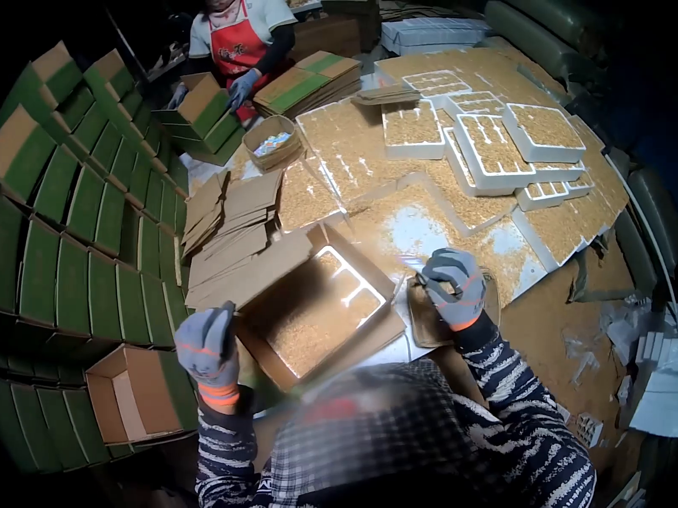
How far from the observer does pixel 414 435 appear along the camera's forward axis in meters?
0.227

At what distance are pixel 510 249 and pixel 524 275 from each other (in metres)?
0.096

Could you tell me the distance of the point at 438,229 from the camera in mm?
752

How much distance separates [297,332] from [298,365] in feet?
0.230

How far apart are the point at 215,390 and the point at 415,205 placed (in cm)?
73.5

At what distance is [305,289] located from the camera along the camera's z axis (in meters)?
0.547

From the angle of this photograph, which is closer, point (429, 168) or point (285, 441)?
point (285, 441)

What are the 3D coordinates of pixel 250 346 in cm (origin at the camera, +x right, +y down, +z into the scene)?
(-19.3, 20.2, 52.1)

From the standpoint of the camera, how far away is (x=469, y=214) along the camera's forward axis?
0.675 meters

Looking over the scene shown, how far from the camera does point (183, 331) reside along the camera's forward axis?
0.286 m

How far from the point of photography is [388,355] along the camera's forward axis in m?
0.629

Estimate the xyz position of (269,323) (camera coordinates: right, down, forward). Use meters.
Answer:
(-0.150, 0.149, 0.534)

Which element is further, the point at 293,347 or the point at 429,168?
the point at 429,168

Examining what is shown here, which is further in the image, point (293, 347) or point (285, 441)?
point (293, 347)

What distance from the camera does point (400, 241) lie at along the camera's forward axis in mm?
769

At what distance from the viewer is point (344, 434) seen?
10.38 inches

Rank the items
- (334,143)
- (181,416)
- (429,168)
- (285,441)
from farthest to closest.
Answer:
(334,143), (429,168), (181,416), (285,441)

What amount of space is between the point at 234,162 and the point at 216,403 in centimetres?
94.1

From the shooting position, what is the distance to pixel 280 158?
857 millimetres

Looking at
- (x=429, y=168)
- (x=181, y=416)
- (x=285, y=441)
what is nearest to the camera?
(x=285, y=441)

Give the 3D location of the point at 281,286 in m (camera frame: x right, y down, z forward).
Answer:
(-0.125, 0.070, 0.557)

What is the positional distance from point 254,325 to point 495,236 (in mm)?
736

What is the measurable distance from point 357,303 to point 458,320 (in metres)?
0.223
